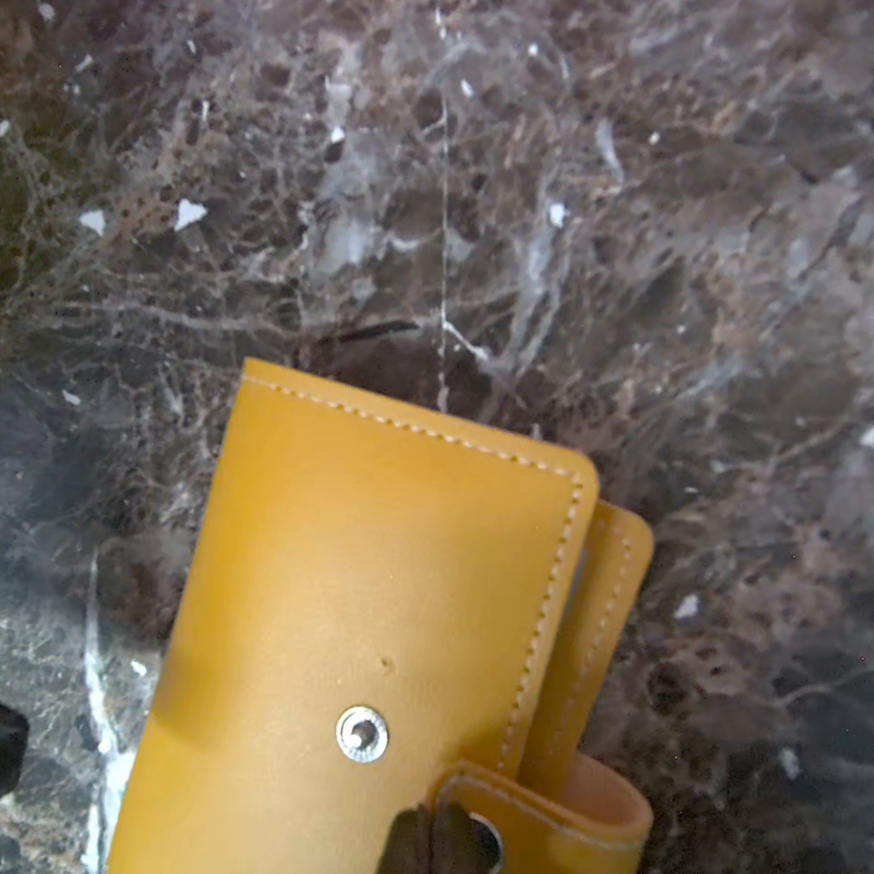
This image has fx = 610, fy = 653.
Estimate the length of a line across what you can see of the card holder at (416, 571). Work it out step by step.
Actual size ≈ 8.8 cm
Edges: (167, 656), (634, 787)
Size in pixels = sqrt((634 - 167)^2 + (787 - 656)^2) = 485 px
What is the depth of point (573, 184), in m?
0.111
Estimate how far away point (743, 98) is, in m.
0.102
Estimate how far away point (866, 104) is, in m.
0.096
